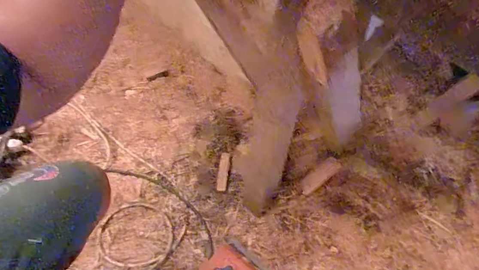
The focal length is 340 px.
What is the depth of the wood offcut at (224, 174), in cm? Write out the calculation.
Edges: (226, 152), (220, 191)
Real size ≈ 10.4 cm
Size in the image = √((226 − 220)² + (191 − 152)²) = 39 px
Distance from the camera = focal length × real size ÷ size in the image = 340 × 10.4 ÷ 39 = 90.7 cm
